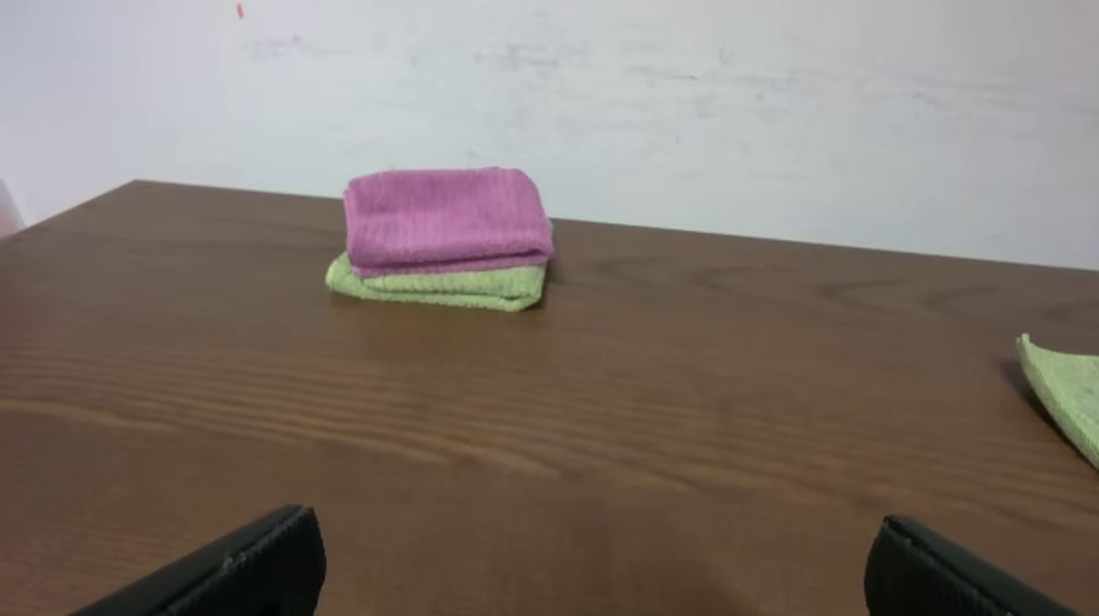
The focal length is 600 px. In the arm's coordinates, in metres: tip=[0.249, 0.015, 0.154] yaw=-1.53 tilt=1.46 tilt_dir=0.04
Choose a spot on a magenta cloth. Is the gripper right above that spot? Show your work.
Magenta cloth: pixel (437, 220)
Where the gripper would land: below the image
Gap right in the image ≈ -0.116 m
Gap up in the image ≈ 0.377 m
Image right, in the arm's axes = (cos(yaw), sin(yaw)) = (cos(-1.53), sin(-1.53)) = (0.041, -0.999)
Image up, in the arm's axes = (-sin(yaw), cos(yaw)) = (0.999, 0.041)
Move = gap right * image right + gap up * image up = -0.116 * (0.041, -0.999) + 0.377 * (0.999, 0.041) = (0.372, 0.131) m
New position = tip + move = (0.249, 0.015) + (0.372, 0.131) = (0.621, 0.146) m
Distance to move = sqrt(0.372^2 + 0.131^2) = 0.394 m
Lined up (within 0.02 m)? 0.394 >= 0.02, so no
